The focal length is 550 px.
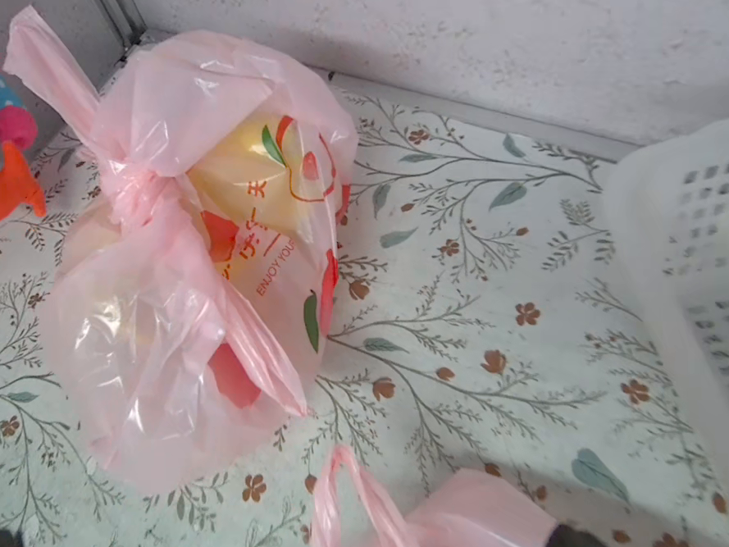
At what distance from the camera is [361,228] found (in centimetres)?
45.0

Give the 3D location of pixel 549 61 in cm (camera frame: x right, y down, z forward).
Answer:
(14.3, -15.9, 45.8)

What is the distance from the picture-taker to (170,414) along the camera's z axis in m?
0.291

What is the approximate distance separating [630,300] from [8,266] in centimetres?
52.1

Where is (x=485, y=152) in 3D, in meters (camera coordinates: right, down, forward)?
(0.095, -0.093, 0.467)

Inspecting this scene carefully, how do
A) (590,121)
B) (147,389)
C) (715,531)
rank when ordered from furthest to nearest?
(590,121) → (715,531) → (147,389)

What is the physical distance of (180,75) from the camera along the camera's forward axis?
1.034 feet

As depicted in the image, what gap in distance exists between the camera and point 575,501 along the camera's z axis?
1.114 feet

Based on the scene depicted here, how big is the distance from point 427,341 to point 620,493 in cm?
13.6

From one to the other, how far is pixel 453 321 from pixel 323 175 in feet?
0.434

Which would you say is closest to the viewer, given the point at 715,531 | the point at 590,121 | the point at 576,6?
the point at 715,531

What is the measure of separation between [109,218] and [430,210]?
0.797 feet

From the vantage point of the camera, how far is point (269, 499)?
1.173ft

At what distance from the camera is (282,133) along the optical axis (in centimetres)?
37.4

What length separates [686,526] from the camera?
0.329 m

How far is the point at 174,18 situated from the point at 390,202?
373 mm

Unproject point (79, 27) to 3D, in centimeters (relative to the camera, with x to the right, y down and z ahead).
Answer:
(-34.6, -27.8, 61.3)

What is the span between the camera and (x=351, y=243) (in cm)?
44.4

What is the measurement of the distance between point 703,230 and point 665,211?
38 millimetres

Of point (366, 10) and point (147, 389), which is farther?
point (366, 10)

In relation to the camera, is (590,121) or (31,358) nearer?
(31,358)

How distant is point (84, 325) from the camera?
29.6cm

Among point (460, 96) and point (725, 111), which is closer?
point (725, 111)
